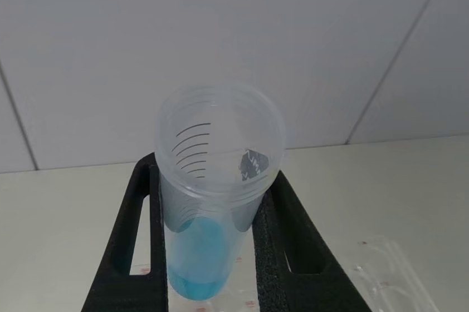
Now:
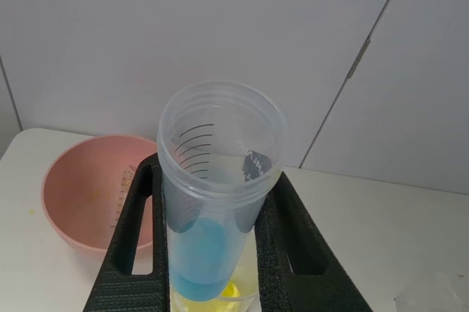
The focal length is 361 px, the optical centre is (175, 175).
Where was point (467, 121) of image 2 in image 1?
[155, 84]
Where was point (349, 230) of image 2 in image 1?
[68, 239]
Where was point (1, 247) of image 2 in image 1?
out of view
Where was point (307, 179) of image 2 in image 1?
[30, 187]
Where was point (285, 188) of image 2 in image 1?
on the gripper
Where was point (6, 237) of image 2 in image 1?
out of view
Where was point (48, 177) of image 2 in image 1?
out of view
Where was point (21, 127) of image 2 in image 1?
out of view
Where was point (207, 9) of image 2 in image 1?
out of view
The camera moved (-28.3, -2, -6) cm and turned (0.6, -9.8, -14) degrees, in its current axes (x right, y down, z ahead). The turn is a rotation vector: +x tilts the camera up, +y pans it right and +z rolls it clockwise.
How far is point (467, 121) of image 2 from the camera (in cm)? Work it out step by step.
Same point in image 1: (155, 84)
Lens distortion: small
Corrected for the turn = (155, 84) rotated by (-0.6, 9.8, 14) degrees = (239, 92)
Parallax in x = 239 - 467 = -228 px
Pixels from centre = 239 - 175 = 64 px
Depth = (focal length * move right - pixels from centre * move ahead) / parallax = (361 * (-28.3) - 64 * (-6)) / (-228) = (-10216.3 - (-384)) / (-228) = -9832.3 / (-228) = 43.1 cm
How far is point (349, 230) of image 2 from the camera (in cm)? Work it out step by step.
Same point in image 1: (68, 239)
Lens distortion: small
Corrected for the turn = (68, 239) rotated by (-0.6, 9.8, 14) degrees = (120, 221)
Parallax in x = 120 - 349 = -229 px
Pixels from centre = 120 - 175 = -55 px
Depth = (focal length * move right - pixels from centre * move ahead) / parallax = (361 * (-28.3) - (-55) * (-6)) / (-229) = (-10216.3 - 330) / (-229) = -10546.3 / (-229) = 46.1 cm
